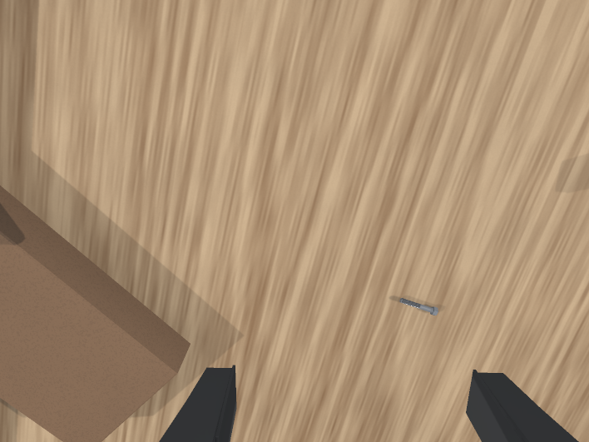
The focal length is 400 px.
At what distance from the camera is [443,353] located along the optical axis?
0.817 ft

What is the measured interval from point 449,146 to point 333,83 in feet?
0.23

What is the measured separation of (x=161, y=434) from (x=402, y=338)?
0.572 ft

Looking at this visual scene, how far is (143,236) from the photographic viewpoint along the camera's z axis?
0.748 ft

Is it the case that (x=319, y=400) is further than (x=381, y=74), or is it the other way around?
(x=319, y=400)

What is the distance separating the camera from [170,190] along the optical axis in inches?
8.67

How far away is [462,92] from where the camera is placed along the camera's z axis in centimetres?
20.4

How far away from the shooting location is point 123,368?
21.8 centimetres

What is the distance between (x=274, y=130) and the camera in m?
0.21

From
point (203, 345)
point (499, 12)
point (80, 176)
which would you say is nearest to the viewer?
point (499, 12)

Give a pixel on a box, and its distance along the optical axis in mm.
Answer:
(70, 333), 212 mm

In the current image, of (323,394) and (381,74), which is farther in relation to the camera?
(323,394)

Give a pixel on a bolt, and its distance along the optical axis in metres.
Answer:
(418,305), 0.236 metres

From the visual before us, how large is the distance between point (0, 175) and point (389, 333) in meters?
0.24

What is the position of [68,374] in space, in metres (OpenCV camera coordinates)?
(-0.126, 0.085, 0.220)

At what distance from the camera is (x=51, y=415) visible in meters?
0.23

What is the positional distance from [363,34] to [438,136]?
2.57 inches

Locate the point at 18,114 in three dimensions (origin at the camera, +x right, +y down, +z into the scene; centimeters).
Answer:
(-14.5, -5.6, 20.9)

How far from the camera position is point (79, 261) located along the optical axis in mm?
224
